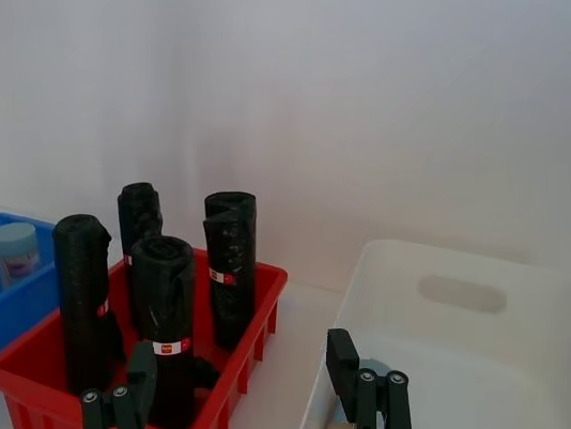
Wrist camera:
**Question:** Before I do anything, I need to know how wide the black roll at 229,210 is.
**Answer:** Just about 41 mm.

**Question:** Depth of the white box at 479,328 from the viewer?
**Answer:** Estimated at 412 mm.

**Question:** Which is the more faraway one, the black roll at 229,210 or the lid at 13,238?
**Answer:** The lid is more distant.

